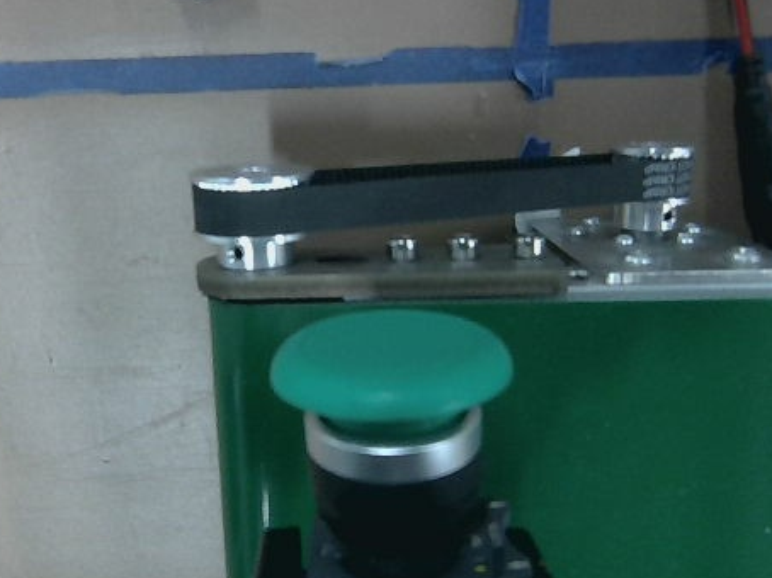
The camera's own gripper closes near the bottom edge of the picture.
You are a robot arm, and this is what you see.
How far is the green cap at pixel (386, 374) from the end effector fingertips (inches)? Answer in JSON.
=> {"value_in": 2.1}
